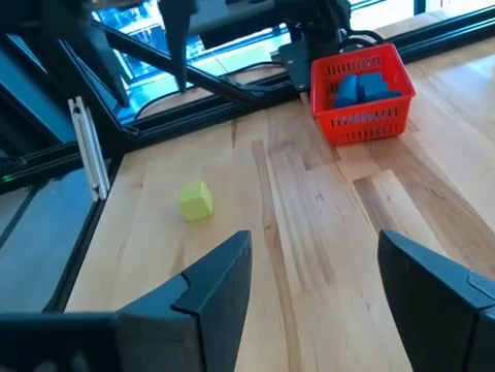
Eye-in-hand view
<question>Still short of the light green cube after the jaws advance 16 cm straight ahead? Answer in JSON.</question>
<answer>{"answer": true}</answer>
<question>Compute the up-down displacement of the blue block at pixel column 348, row 88 from the gripper's pointing axis in the gripper's frame. [cm] Answer in JSON. Count up as positive.</question>
<answer>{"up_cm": 2.2}</answer>
<question>The blue block at pixel column 348, row 88 left of the gripper? Answer in JSON.</question>
<answer>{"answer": false}</answer>
<question>lateral offset of the light green cube from the gripper fingers (cm)? Answer in JSON. Positive means left.</question>
<answer>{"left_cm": 11.1}</answer>
